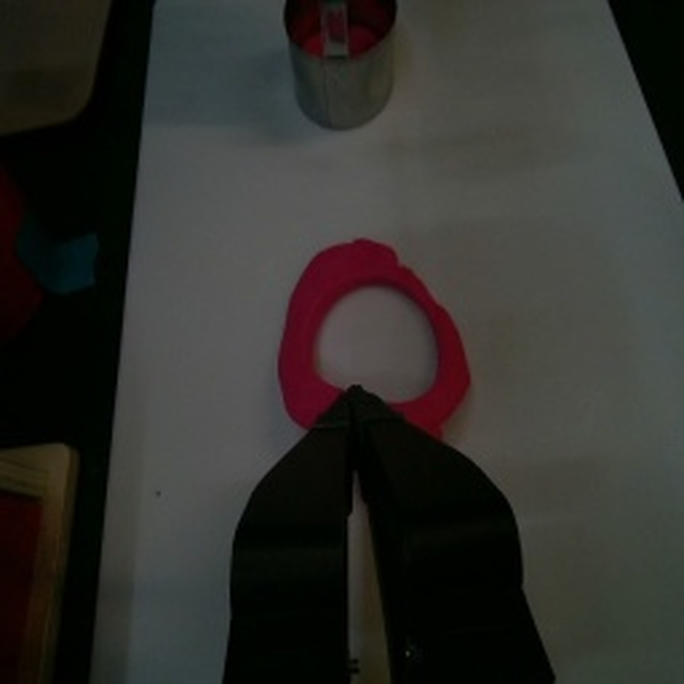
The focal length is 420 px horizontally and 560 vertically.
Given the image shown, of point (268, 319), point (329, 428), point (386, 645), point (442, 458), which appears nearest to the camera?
point (442, 458)

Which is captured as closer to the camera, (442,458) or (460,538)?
(460,538)

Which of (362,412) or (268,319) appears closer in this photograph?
(362,412)

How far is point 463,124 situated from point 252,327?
143 millimetres

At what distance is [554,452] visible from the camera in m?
0.179

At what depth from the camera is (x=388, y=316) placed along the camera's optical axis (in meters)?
0.198

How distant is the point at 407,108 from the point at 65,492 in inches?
8.81

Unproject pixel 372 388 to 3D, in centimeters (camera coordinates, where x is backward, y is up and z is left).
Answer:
(-18.9, -1.4, -1.3)

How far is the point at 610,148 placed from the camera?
22.3cm

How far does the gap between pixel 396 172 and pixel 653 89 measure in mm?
152

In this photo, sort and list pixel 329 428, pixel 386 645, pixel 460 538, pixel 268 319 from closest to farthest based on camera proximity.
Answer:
pixel 460 538, pixel 329 428, pixel 386 645, pixel 268 319

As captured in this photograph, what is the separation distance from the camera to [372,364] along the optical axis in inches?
7.56

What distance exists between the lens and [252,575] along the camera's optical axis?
0.229ft

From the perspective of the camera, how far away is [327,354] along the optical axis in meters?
0.195

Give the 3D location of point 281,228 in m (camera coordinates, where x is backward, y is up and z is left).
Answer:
(-0.217, 0.047, 0.033)

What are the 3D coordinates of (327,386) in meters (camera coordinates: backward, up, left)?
(-0.177, -0.012, 0.007)

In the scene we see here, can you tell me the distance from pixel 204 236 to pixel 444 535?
0.608 ft

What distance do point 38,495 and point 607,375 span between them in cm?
25.2

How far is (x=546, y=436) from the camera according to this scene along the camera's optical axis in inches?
7.12

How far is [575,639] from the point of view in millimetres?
158

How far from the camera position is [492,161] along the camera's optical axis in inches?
8.79

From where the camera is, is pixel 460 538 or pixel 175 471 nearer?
pixel 460 538

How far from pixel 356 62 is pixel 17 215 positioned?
17.2 centimetres
